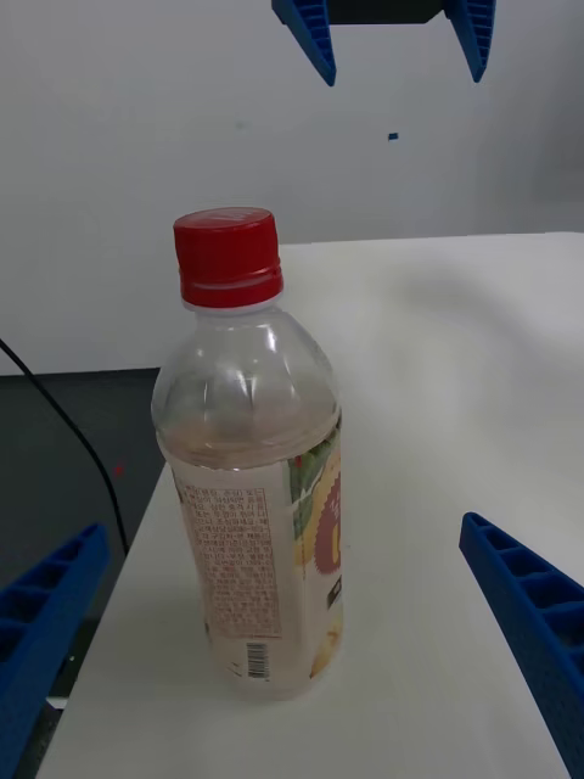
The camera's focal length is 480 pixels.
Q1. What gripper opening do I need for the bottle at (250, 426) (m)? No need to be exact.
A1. My estimate is 0.06 m.

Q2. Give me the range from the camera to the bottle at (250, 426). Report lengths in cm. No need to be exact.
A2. Estimated at 15 cm.

